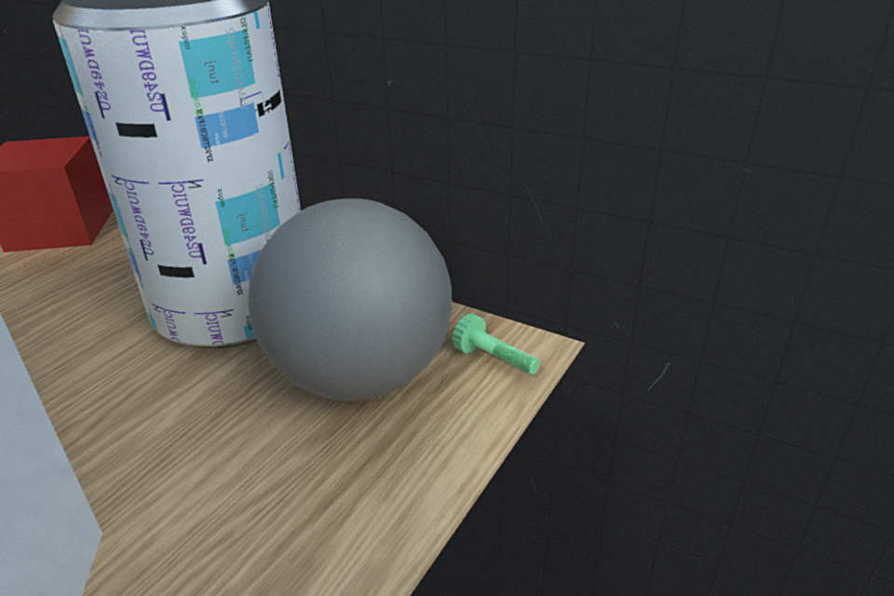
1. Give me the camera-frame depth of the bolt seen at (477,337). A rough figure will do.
0.25 meters.
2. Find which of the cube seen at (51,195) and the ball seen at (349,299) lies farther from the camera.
The cube.
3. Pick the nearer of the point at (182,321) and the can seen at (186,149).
The can seen at (186,149).
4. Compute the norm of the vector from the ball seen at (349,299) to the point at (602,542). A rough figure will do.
0.41 meters.
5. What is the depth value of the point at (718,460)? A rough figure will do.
0.44 meters.
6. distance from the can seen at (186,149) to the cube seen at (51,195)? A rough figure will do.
0.15 meters.
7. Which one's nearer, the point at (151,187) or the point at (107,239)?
The point at (151,187).
